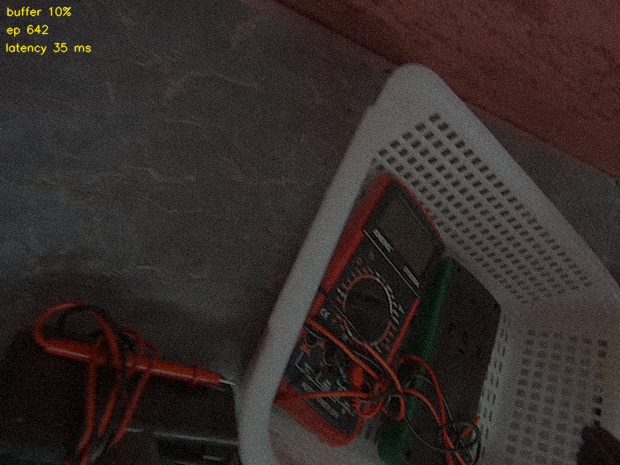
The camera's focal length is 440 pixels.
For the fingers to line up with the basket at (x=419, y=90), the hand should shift 1.5 inches right.
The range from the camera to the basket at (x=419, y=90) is 12.1 inches.
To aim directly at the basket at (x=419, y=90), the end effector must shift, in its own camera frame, up.
